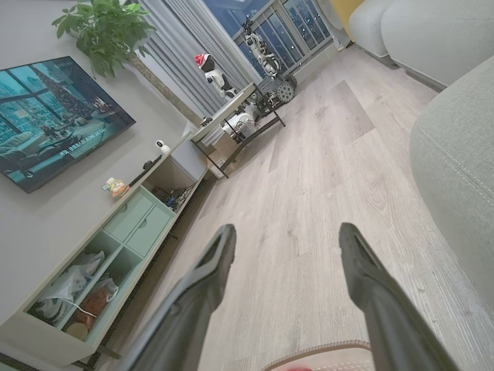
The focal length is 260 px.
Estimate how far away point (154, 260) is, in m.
2.06
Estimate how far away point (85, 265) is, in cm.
142.1
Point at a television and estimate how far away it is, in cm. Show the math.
Pixel: (38, 118)
Opposite edges: (3, 69), (68, 166)
Size in pixels = √((68 - 3)² + (166 - 69)²) = 117 px
True size ≈ 80.7 cm
Depth = focal length × true size / size in pixels = 260 × 80.7 / 117 = 179.3 cm
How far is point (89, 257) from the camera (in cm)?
148.3
